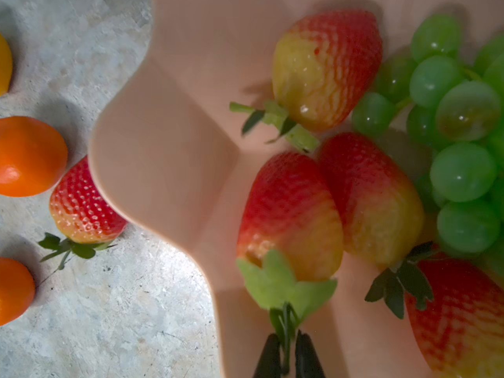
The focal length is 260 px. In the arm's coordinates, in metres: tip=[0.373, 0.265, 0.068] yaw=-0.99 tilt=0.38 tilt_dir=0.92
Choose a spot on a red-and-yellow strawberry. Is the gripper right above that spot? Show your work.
Red-and-yellow strawberry: at (483, 352)
Going straight down, the gripper lands at: (284, 349)
Error right in the picture ≈ 0.066 m
Error up in the picture ≈ 0.004 m
Picture right, in the arm's axes = (cos(yaw), sin(yaw)) = (cos(-0.99), sin(-0.99)) = (0.549, -0.836)
Picture up, in the arm's axes = (-sin(yaw), cos(yaw)) = (0.836, 0.549)
Move = error right × picture right + error up × picture up = 0.066 × (0.549, -0.836) + 0.004 × (0.836, 0.549) = (0.040, -0.053) m
Goal = tip + move = (0.373, 0.265) + (0.040, -0.053) = (0.413, 0.212) m
Distance to move = √(0.040² + (-0.053)²) = 0.066 m
Lined up (within 0.02 m)? 0.066 ≥ 0.02, so no
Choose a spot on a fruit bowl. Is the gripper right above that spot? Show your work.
Fruit bowl: at (173, 161)
Going straight down, the gripper lands at: (284, 349)
Error right in the picture ≈ -0.047 m
Error up in the picture ≈ 0.063 m
Picture right, in the arm's axes = (cos(yaw), sin(yaw)) = (cos(-0.99), sin(-0.99)) = (0.549, -0.836)
Picture up, in the arm's axes = (-sin(yaw), cos(yaw)) = (0.836, 0.549)
Move = error right × picture right + error up × picture up = -0.047 × (0.549, -0.836) + 0.063 × (0.836, 0.549) = (0.027, 0.074) m
Goal = tip + move = (0.373, 0.265) + (0.027, 0.074) = (0.400, 0.339) m
Distance to move = √(0.027² + 0.074²) = 0.079 m
Lined up (within 0.02 m)? 0.079 ≥ 0.02, so no
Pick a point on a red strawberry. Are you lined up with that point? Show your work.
Red strawberry: at (376, 197)
Going straight down, the gripper lands at: (284, 349)
Error right in the picture ≈ 0.034 m
Error up in the picture ≈ 0.050 m
Picture right, in the arm's axes = (cos(yaw), sin(yaw)) = (cos(-0.99), sin(-0.99)) = (0.549, -0.836)
Picture up, in the arm's axes = (-sin(yaw), cos(yaw)) = (0.836, 0.549)
Move = error right × picture right + error up × picture up = 0.034 × (0.549, -0.836) + 0.050 × (0.836, 0.549) = (0.060, -0.001) m
Goal = tip + move = (0.373, 0.265) + (0.060, -0.001) = (0.433, 0.264) m
Distance to move = √(0.060² + (-0.001)²) = 0.060 m
Lined up (within 0.02 m)? 0.060 ≥ 0.02, so no
